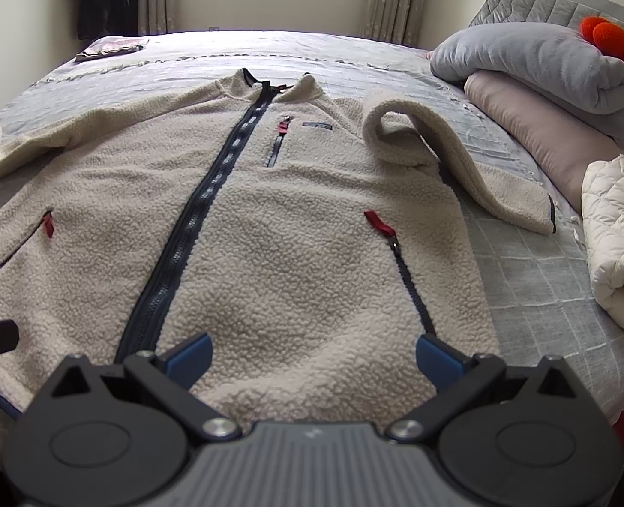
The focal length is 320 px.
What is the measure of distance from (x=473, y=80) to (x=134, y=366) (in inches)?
38.89

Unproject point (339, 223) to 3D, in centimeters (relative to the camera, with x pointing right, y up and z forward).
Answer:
(2.6, 2.9, 30.4)

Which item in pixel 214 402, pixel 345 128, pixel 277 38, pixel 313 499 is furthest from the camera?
pixel 277 38

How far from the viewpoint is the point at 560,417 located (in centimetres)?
4.7

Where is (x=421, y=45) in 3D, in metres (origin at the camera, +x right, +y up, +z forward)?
(0.888, 1.699, 2.081)

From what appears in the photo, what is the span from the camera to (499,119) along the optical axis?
25.70 inches

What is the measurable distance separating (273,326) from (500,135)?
692mm

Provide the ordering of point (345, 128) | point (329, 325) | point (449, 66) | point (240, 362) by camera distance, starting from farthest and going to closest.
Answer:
1. point (449, 66)
2. point (345, 128)
3. point (329, 325)
4. point (240, 362)

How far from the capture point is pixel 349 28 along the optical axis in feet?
6.733

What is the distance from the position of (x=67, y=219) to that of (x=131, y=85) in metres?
0.524

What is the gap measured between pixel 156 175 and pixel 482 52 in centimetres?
84.0

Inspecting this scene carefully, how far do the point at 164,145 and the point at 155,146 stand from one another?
14 mm

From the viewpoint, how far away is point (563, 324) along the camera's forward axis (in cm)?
26.2

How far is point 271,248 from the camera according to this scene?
10.79 inches

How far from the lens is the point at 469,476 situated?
3.9 cm

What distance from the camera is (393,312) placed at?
0.227 meters

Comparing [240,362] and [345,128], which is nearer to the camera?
[240,362]

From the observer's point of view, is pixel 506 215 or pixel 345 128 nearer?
pixel 506 215

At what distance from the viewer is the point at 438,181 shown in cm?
34.4

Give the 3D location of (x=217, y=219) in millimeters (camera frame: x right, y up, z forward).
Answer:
(-90, 32, 293)

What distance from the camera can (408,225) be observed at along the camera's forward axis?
12.59 inches

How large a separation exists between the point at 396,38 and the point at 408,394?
2.640m

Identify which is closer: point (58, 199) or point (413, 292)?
point (413, 292)
